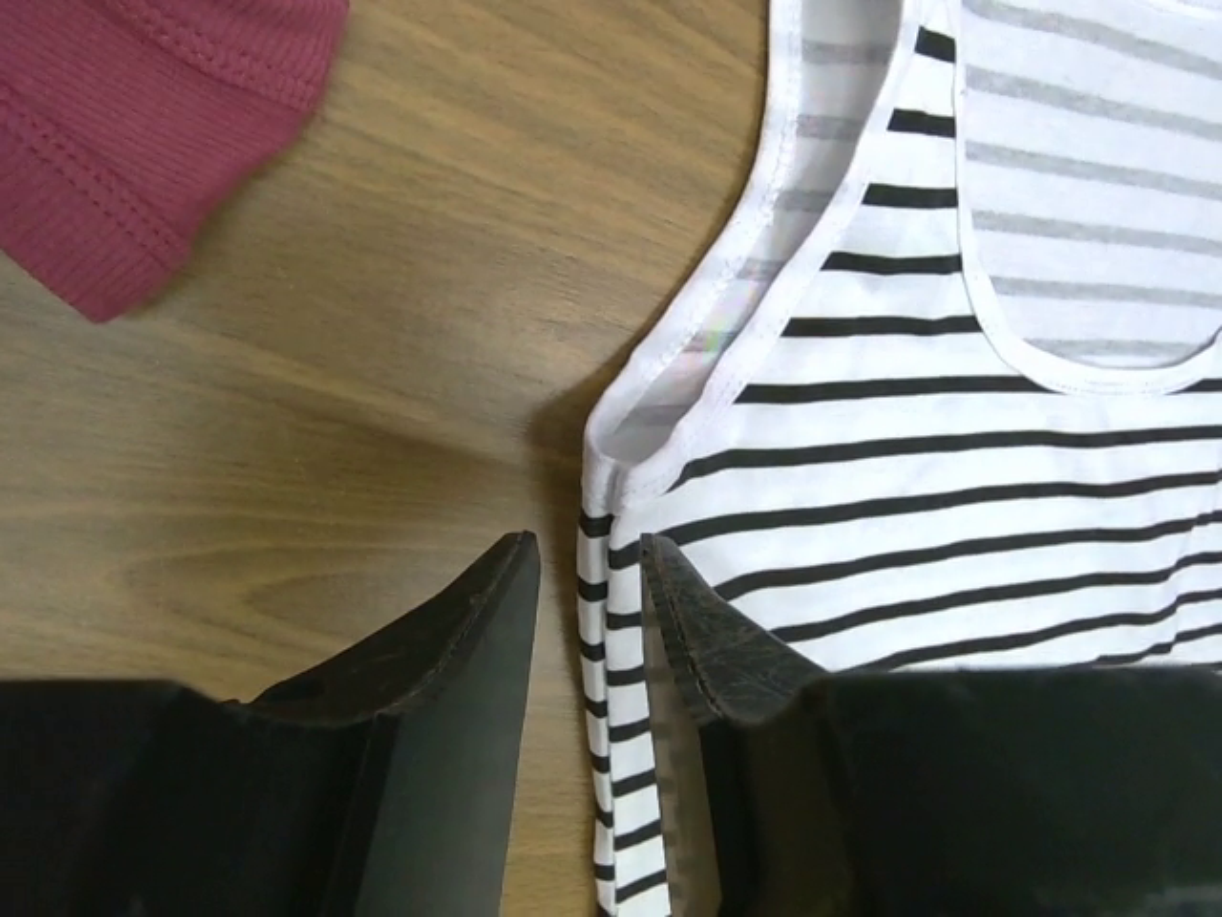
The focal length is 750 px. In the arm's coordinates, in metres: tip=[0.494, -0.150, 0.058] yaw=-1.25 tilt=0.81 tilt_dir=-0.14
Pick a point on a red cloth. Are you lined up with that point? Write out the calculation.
Red cloth: pixel (142, 106)
Spot straight below the gripper: (528, 511)
Offset right in the image ≈ -0.070 m
Offset up in the image ≈ 0.080 m
Image right, in the arm's axes = (cos(yaw), sin(yaw)) = (cos(-1.25), sin(-1.25)) = (0.315, -0.949)
Image up, in the arm's axes = (-sin(yaw), cos(yaw)) = (0.949, 0.315)
Move = offset right × image right + offset up × image up = -0.070 × (0.315, -0.949) + 0.080 × (0.949, 0.315) = (0.054, 0.092) m
New position = tip + move = (0.494, -0.150) + (0.054, 0.092) = (0.548, -0.058) m
Length of the move = √(0.054² + 0.092²) = 0.107 m
Lined up (within 0.02 m)? 0.107 ≥ 0.02, so no
